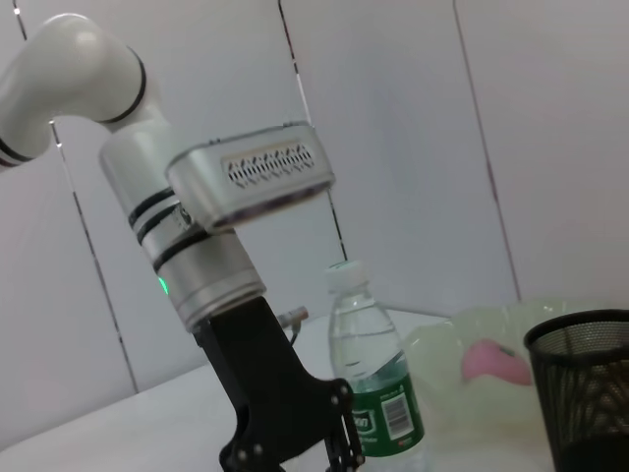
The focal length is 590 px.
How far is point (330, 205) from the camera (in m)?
1.096
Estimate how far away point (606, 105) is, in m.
0.562
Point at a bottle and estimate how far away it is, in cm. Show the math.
Pixel: (368, 356)
Endpoints: (343, 377), (406, 361)
Size in the image = sqrt((406 - 343)^2 + (377 - 361)^2) = 65 px
Real size ≈ 5.2 cm
Distance from the camera = focal length * real size / size in the image = 590 * 5.2 / 65 = 47.2 cm
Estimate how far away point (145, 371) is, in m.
0.953
